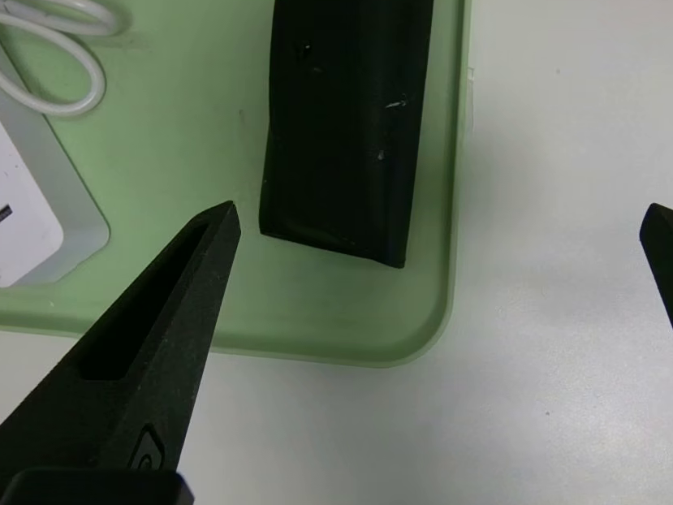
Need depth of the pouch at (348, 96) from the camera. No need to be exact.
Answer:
Roughly 211 millimeters.
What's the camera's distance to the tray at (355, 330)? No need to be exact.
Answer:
The camera is 256 millimeters from the tray at (355, 330).
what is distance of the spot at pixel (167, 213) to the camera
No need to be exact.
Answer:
That's 277 millimeters.
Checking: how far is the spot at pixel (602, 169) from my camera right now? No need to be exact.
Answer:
It's 225 millimeters away.
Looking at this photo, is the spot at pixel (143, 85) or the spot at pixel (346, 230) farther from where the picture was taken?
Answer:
It would be the spot at pixel (143, 85).
